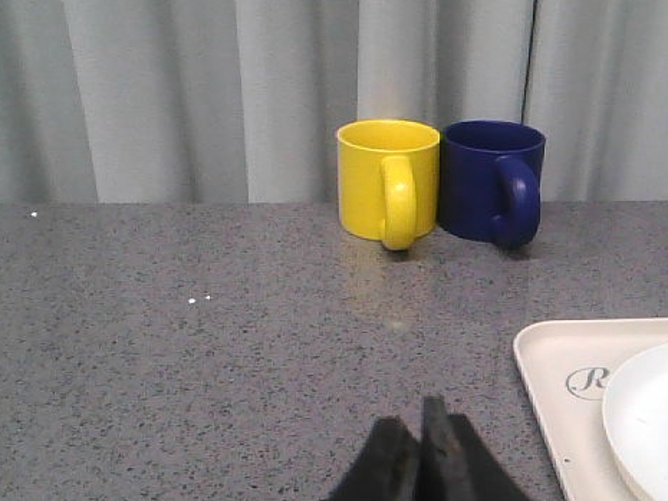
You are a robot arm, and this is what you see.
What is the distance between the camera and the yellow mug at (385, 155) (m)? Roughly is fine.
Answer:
0.56 meters
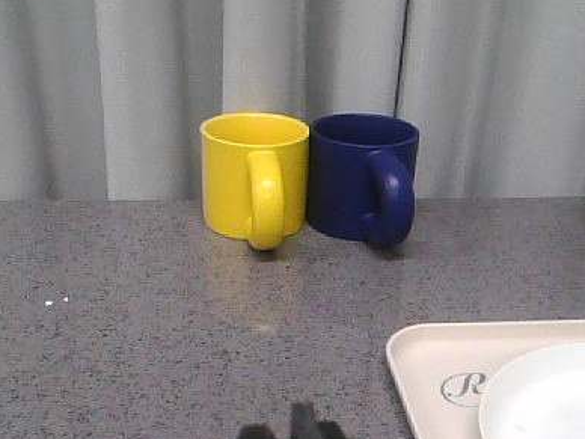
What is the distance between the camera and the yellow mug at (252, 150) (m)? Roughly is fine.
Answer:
0.56 meters
